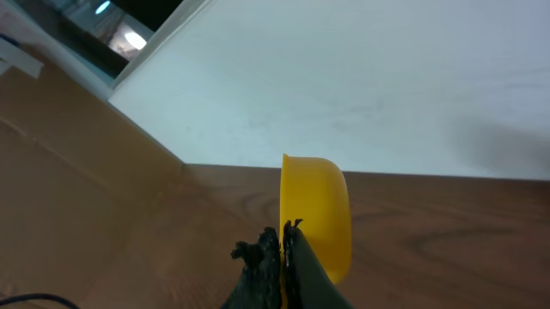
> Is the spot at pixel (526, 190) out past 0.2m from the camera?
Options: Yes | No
Yes
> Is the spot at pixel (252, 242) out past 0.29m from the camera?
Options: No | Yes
Yes
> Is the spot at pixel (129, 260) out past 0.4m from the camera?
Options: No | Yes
Yes
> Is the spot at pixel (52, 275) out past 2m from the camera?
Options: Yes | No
No
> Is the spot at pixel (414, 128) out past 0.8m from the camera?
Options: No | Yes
No
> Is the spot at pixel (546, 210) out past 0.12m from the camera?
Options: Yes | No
Yes
